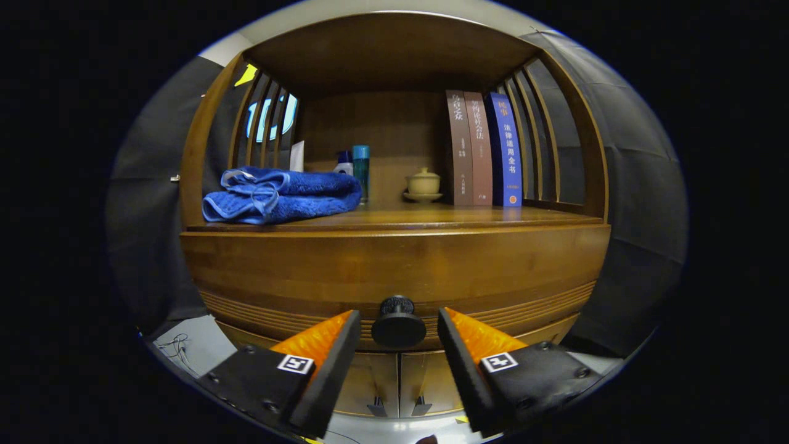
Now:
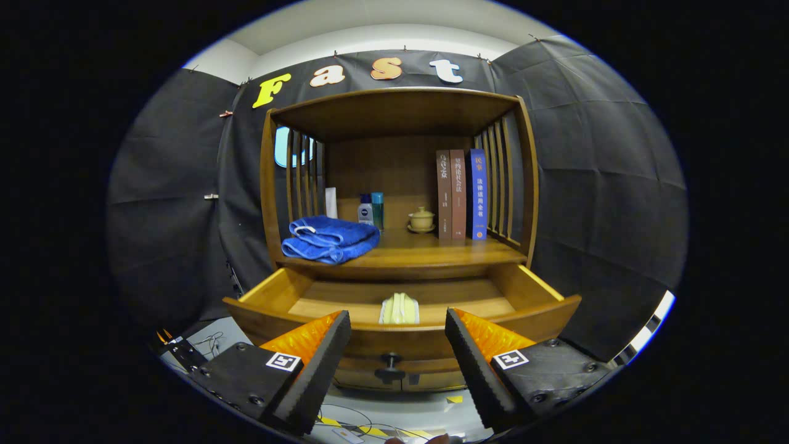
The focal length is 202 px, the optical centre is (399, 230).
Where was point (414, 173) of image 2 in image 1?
[411, 131]
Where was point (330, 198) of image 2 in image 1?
[295, 155]
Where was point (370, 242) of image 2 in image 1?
[344, 201]
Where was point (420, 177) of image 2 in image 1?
[420, 136]
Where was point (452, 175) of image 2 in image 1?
[470, 118]
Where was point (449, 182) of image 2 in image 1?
[466, 126]
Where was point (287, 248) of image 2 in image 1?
[208, 207]
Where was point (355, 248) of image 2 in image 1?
[314, 201]
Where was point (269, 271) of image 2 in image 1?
hidden
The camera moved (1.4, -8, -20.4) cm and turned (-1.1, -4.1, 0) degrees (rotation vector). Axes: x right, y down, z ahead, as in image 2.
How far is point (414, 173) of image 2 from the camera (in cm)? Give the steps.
Same point in image 1: (411, 131)
Lens distortion: too large to triangulate
Depth by eye ≈ 65.2 cm
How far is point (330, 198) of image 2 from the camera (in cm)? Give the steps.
Same point in image 1: (295, 155)
Lens distortion: too large to triangulate
Depth by eye ≈ 59.6 cm
